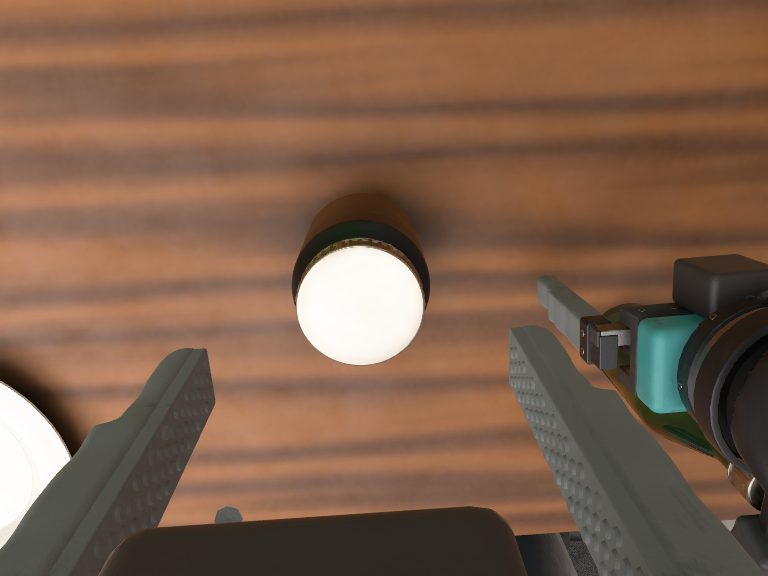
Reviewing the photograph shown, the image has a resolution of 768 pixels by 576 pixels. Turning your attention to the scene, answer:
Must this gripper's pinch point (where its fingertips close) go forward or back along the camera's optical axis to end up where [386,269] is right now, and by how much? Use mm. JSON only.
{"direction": "forward", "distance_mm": 133}

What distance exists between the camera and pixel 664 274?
1.417 feet

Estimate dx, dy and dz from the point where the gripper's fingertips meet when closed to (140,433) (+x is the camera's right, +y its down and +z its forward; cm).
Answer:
(-4.3, 0.8, -4.3)

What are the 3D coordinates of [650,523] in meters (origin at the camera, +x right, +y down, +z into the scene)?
(0.039, 0.034, 0.090)

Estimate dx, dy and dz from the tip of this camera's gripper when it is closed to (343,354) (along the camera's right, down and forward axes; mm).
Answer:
(-14, 13, 146)

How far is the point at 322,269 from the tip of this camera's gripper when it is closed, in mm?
137

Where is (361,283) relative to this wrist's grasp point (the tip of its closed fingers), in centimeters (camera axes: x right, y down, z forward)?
(-0.5, -2.3, 13.5)

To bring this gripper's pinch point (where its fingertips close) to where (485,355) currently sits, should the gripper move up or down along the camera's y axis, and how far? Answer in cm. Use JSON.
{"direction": "down", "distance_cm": 2.8}

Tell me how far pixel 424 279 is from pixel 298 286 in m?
0.069

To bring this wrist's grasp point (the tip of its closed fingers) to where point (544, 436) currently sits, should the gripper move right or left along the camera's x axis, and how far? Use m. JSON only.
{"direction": "right", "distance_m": 0.041}

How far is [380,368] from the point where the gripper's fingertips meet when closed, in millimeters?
284

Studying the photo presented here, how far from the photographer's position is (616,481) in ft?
0.330

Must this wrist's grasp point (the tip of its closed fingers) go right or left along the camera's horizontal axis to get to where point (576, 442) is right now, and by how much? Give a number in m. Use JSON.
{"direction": "right", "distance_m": 0.042}

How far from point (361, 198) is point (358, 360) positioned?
0.378ft

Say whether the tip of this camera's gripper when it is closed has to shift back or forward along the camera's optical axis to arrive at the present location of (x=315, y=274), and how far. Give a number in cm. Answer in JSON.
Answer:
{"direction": "forward", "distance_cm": 13.3}

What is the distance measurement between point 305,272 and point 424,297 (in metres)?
0.066

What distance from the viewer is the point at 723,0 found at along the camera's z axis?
1.236 ft

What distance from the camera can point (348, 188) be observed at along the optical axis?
40.7 cm

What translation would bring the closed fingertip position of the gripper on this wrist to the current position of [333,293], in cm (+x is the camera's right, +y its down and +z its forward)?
(-1.9, -1.8, 13.6)

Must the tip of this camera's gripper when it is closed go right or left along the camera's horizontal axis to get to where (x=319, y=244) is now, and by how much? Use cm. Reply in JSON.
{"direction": "left", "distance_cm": 2.7}
